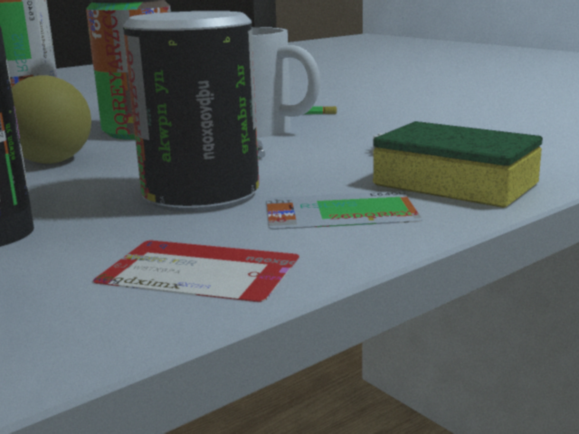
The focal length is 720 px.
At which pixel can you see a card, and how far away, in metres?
(200,270), 0.345 metres

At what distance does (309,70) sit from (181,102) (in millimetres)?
196

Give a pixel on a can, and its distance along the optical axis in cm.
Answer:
[194, 108], 40.4 cm

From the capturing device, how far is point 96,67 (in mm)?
594

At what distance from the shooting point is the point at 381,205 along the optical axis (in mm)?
425

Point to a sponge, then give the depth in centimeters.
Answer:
(458, 162), 42.4 centimeters

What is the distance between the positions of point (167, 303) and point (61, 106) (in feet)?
0.824

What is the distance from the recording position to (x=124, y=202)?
17.71 inches

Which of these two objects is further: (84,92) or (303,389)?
(303,389)

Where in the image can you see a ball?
[51,118]

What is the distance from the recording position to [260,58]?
0.579 metres

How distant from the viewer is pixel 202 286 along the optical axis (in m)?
0.328

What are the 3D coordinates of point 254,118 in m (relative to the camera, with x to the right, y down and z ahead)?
(-0.021, -0.059, 0.437)

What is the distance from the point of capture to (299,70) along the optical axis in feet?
3.101

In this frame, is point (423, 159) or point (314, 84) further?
point (314, 84)

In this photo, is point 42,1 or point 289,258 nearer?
point 289,258

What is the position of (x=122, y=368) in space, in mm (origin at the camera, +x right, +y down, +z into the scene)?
(-61, 56, 266)

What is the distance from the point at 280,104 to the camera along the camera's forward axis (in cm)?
60.3

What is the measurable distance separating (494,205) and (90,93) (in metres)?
0.551

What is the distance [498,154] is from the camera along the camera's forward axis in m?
0.409

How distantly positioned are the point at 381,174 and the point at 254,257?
134 millimetres
